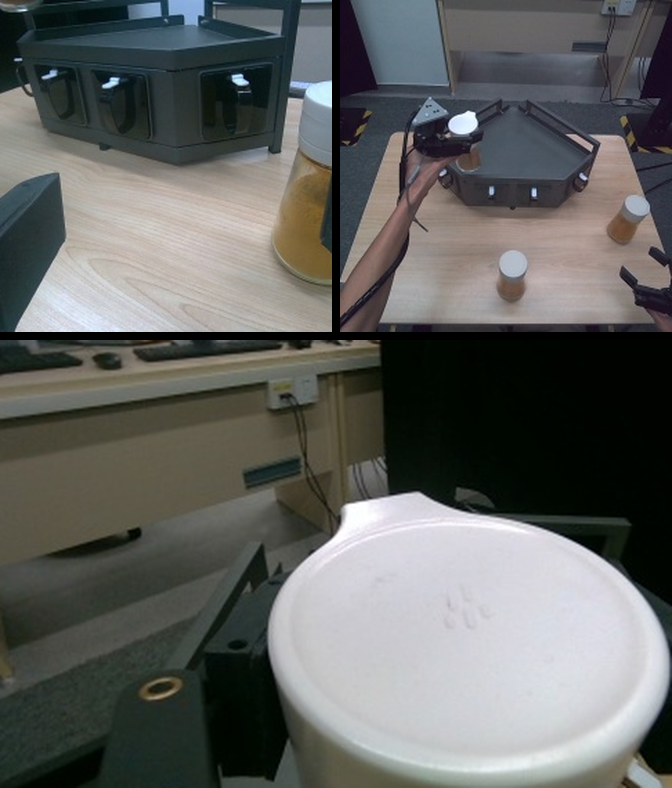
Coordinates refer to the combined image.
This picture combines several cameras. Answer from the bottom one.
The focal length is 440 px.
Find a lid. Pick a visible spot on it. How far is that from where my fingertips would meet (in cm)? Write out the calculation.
Where the fingertips would meet: pixel (435, 602), depth ≈ 11.4 cm
Lid: pixel (469, 633), depth ≈ 7.3 cm
Forward = object depth - fingertip depth = 7.3 - 11.4 = -4.1 cm
Right of the fingertips ≈ 0.2 cm
Down from the fingertips ≈ 0.3 cm
Total distance = √(forward² + right² + down²) = √((-4.1)² + 0.2² + 0.3²) = 4.1 cm
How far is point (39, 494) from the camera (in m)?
1.098
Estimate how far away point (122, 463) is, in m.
1.194
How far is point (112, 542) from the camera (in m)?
1.955
